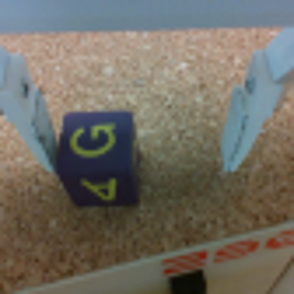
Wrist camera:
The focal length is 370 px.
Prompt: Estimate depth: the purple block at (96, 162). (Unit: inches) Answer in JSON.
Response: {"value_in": 6.4}

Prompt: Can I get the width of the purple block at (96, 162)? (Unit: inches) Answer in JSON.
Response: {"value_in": 1.4}

